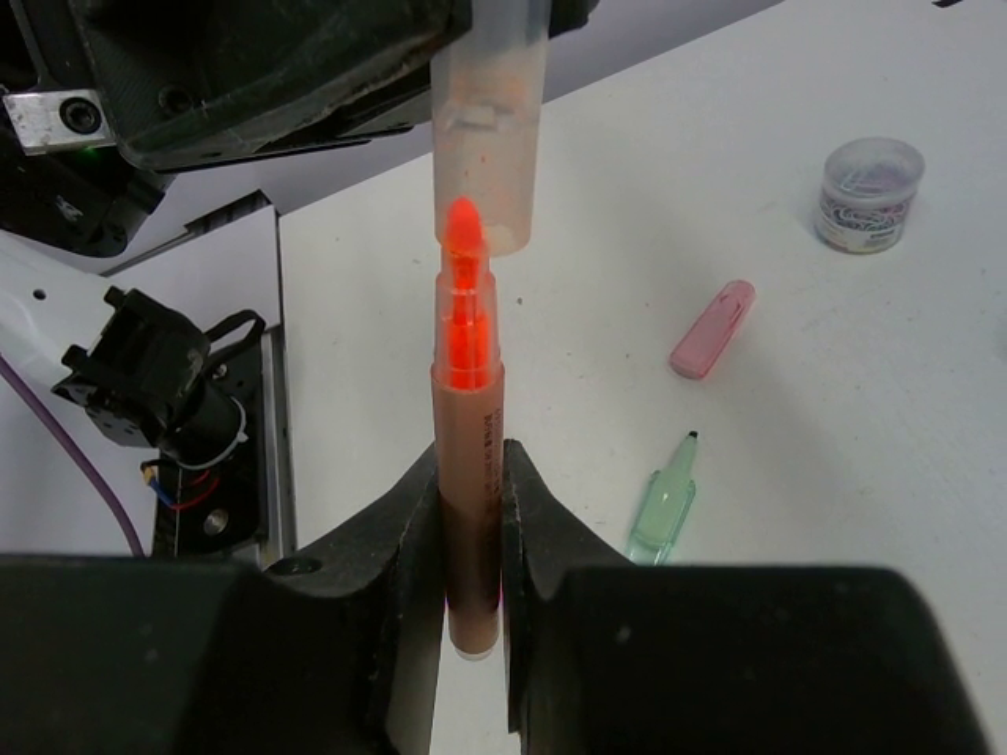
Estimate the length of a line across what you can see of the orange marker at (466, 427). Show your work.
Real size ≈ 1.0 cm
Edges: (435, 427), (501, 427)
Size in pixels = 501 - 435 = 66 px
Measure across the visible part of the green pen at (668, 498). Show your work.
Real size ≈ 2.5 cm
Edges: (647, 490), (688, 505)
Size in pixels = √((688 - 647)² + (505 - 490)²) = 44 px
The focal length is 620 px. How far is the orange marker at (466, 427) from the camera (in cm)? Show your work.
Distance = focal length · real size / size in pixels = 620 · 1.0 / 66 = 9.4 cm
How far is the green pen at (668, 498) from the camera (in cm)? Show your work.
Distance = focal length · real size / size in pixels = 620 · 2.5 / 44 = 35.2 cm
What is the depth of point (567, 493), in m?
0.397
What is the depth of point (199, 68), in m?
0.105
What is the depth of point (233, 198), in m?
0.691
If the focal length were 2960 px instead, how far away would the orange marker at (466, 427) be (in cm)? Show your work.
Distance = focal length · real size / size in pixels = 2960 · 1.0 / 66 = 44.8 cm
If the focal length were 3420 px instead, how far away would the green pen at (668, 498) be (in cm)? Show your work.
Distance = focal length · real size / size in pixels = 3420 · 2.5 / 44 = 194.3 cm
